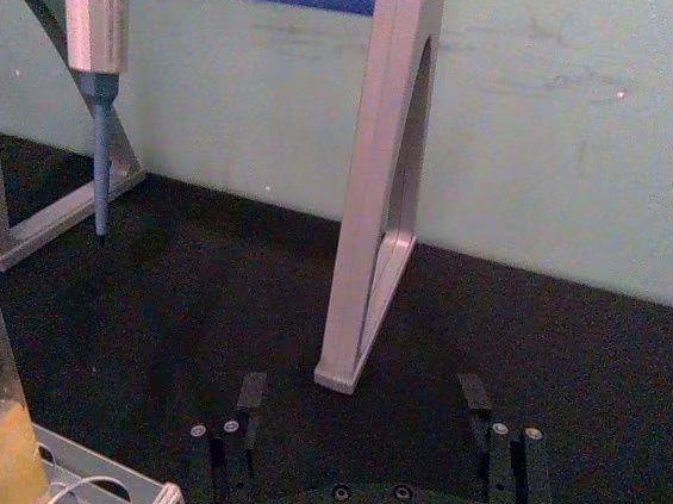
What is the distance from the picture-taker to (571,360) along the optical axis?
32.1 centimetres

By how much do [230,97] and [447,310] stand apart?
26.2 cm

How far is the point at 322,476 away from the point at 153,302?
0.18 meters

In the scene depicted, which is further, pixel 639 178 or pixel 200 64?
pixel 200 64

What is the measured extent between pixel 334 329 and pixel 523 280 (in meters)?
0.19

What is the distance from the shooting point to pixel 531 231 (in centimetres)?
38.4

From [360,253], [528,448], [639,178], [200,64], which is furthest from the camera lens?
[200,64]

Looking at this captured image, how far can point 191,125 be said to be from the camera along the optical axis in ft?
1.47

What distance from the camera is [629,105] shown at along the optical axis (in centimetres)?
31.0

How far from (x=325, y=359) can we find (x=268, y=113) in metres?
0.23

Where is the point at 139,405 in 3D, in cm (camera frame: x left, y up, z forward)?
(11.6, -9.1, 27.8)

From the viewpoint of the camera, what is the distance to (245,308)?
344mm

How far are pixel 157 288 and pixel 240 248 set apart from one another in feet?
0.25

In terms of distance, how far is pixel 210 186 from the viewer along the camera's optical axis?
0.48 metres

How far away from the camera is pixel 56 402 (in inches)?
10.90

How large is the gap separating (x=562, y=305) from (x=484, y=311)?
6.6 centimetres

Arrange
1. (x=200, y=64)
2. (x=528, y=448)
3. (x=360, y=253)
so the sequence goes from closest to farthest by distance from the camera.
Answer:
(x=528, y=448)
(x=360, y=253)
(x=200, y=64)

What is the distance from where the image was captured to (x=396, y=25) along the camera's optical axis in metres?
0.20

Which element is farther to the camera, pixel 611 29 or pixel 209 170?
pixel 209 170

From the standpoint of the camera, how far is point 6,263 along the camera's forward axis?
14.10 inches

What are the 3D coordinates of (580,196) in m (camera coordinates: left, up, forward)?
(-0.187, 0.043, 0.354)

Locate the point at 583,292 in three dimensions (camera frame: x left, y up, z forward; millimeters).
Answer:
(-200, -33, 377)

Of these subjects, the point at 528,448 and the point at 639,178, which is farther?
the point at 639,178
